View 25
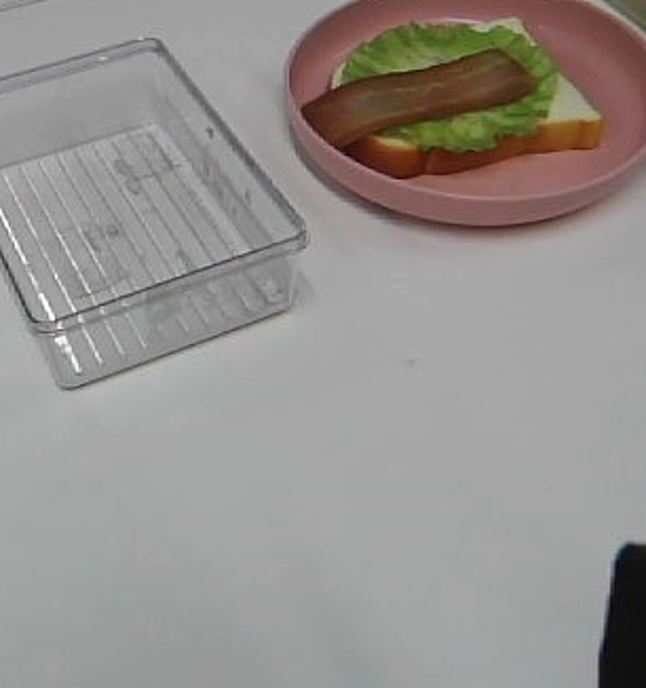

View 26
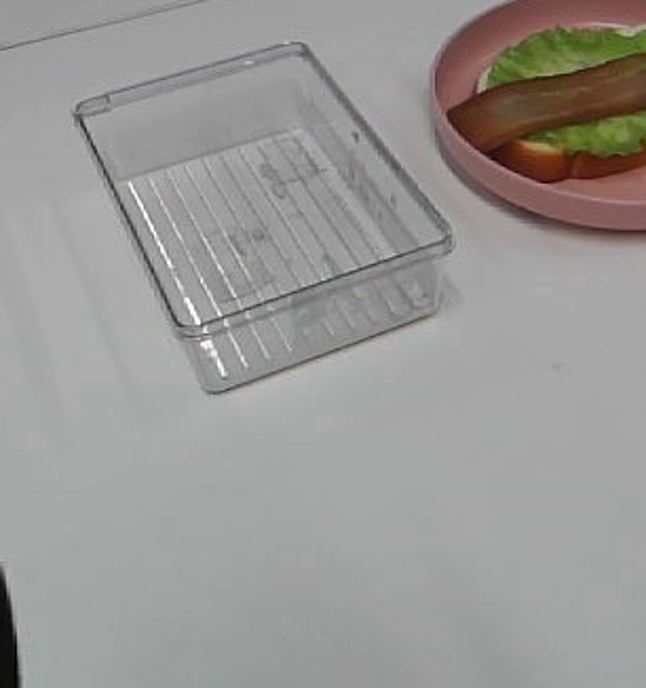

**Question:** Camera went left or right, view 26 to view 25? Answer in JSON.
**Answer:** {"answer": "right"}

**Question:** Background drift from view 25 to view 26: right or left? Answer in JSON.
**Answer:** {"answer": "right"}

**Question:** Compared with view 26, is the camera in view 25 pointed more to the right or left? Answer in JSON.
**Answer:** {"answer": "right"}

